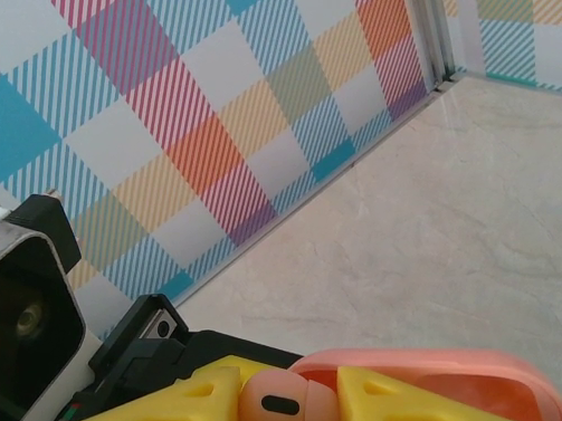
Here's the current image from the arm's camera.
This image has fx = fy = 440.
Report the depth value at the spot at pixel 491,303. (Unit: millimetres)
I'd estimate 420 millimetres.
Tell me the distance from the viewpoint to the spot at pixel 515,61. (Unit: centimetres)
It's about 64.2 centimetres away.
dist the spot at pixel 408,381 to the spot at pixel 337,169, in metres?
Best guess: 0.662 metres.
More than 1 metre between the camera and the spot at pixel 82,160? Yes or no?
no
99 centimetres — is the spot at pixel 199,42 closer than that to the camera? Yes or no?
yes
